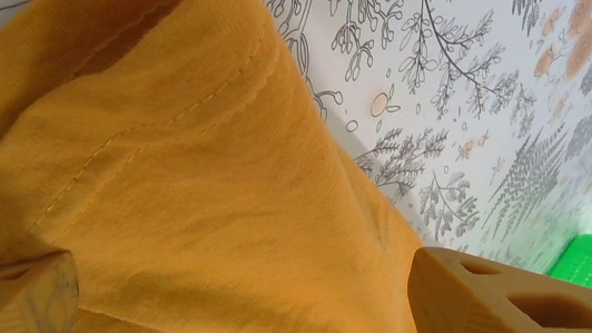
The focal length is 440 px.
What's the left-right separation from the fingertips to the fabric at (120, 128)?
0.023 meters to the left
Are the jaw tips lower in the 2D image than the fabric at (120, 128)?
yes
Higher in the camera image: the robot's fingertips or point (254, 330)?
the robot's fingertips
